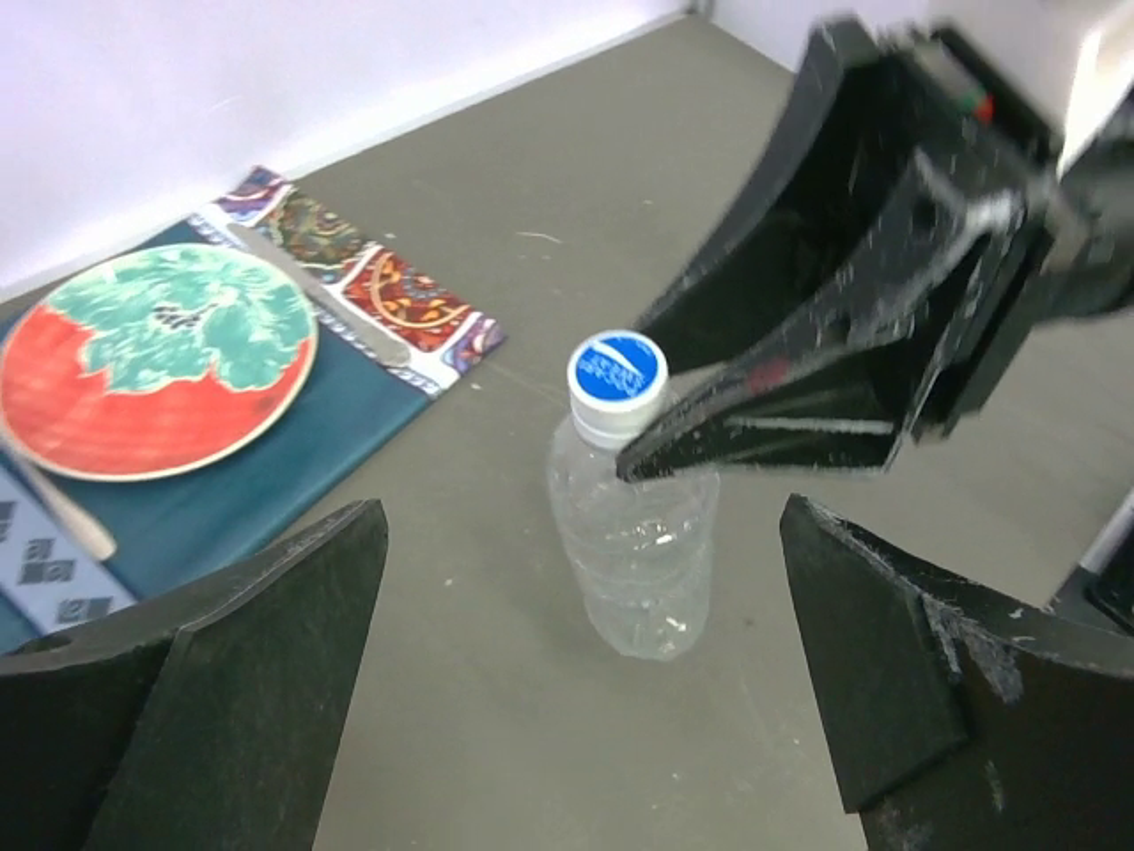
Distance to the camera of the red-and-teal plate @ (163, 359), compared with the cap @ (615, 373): farther.
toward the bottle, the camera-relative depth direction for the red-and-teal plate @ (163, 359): closer
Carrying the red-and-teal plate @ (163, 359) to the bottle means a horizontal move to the right in the frame.
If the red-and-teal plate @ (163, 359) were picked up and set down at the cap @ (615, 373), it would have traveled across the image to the right.
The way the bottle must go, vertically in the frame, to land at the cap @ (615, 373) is up.
